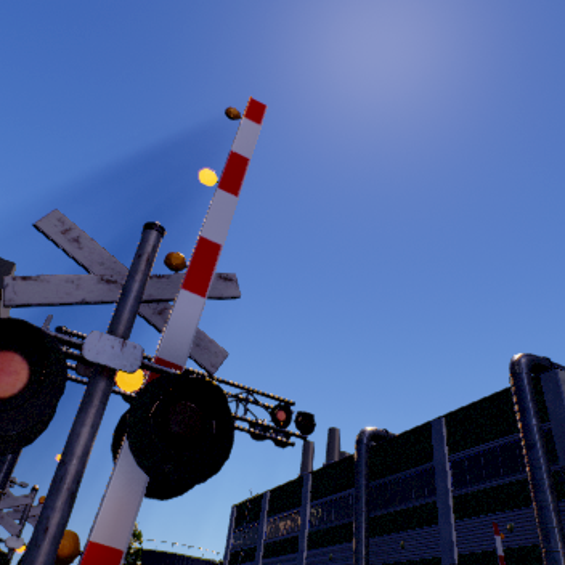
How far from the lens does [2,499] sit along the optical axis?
12.5 meters

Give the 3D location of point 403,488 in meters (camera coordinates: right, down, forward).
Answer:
(7.28, 12.42, 32.69)

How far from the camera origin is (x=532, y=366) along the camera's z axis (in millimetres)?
26068

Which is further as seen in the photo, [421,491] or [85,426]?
[421,491]

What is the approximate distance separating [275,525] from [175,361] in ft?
154

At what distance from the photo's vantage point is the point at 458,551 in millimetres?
27238

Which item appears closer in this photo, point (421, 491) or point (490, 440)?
point (490, 440)

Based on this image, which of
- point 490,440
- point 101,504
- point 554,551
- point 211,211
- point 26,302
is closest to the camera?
point 101,504

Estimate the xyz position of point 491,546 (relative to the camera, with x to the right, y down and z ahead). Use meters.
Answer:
(9.72, 12.24, 25.52)

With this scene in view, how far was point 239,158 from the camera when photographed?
5468 millimetres

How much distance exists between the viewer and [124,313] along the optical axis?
3943 mm

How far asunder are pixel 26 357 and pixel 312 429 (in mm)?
13221

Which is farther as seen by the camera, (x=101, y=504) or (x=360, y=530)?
(x=360, y=530)

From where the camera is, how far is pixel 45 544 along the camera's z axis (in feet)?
9.99

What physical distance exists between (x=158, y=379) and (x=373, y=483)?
114 ft

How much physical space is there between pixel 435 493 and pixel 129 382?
98.7 feet

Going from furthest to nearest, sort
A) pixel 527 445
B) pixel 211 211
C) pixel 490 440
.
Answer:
pixel 490 440 > pixel 527 445 > pixel 211 211

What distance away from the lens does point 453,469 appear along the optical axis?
29470 millimetres

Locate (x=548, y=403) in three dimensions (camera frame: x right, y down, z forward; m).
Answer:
(12.25, 5.51, 24.92)

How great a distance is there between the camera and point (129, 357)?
3.72 metres

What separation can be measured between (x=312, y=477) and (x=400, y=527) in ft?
40.4

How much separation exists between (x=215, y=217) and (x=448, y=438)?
94.9 feet

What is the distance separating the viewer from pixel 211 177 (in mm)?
5132
